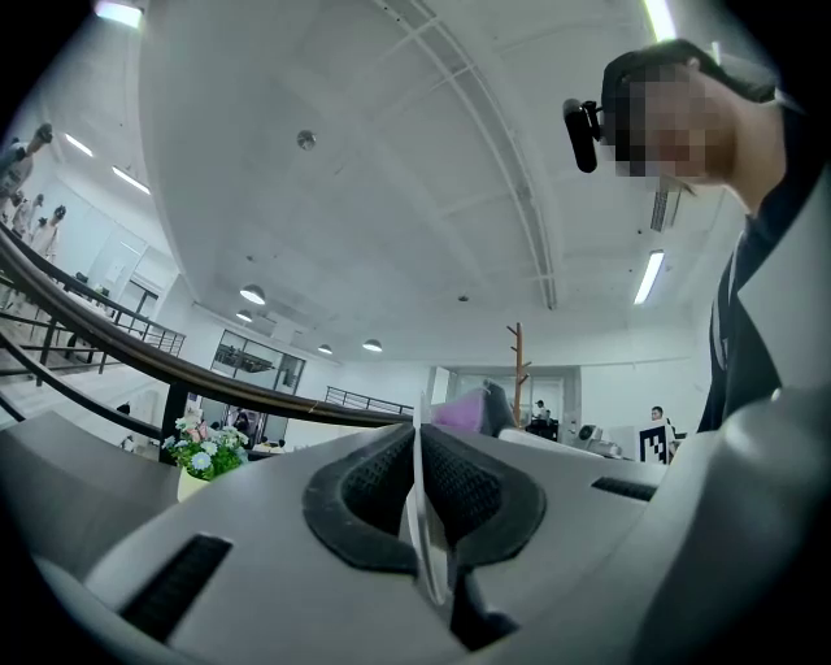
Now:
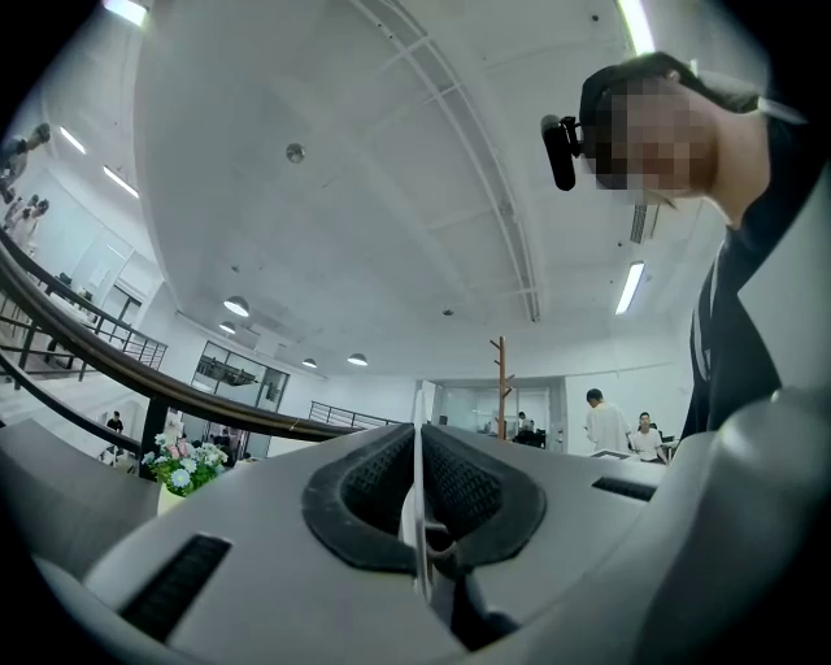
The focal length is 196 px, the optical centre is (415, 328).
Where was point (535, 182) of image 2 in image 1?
[552, 166]
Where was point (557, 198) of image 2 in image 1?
[576, 182]
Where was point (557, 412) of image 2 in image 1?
[571, 402]
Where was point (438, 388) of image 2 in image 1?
[452, 375]
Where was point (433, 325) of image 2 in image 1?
[447, 311]
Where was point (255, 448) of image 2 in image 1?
[272, 431]
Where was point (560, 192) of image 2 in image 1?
[580, 175]
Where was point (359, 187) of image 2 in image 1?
[371, 173]
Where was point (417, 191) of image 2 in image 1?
[431, 175]
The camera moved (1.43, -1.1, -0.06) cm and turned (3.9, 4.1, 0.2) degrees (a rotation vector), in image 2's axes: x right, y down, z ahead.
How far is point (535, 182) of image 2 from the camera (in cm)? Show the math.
In image 1: (552, 166)
Lens distortion: too large to triangulate
Depth ≈ 175.7 cm
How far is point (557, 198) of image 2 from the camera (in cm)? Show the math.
In image 1: (576, 182)
Lens distortion: too large to triangulate
Depth ≈ 183.0 cm
